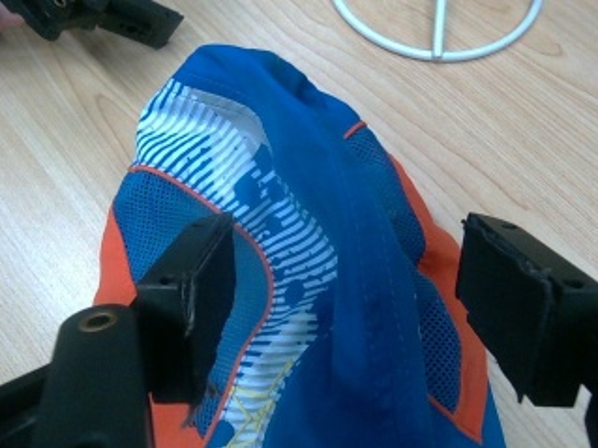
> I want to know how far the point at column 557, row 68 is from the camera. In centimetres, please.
Depth: 23.8 centimetres.
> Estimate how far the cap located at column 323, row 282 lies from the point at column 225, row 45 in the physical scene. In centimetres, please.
~9.3 centimetres
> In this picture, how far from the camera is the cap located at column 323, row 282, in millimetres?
154 millimetres.
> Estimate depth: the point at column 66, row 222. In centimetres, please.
Its depth is about 21.3 centimetres.
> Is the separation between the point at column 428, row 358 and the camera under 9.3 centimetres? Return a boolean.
False
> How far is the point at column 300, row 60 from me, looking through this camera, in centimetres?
The depth is 24.0 centimetres.
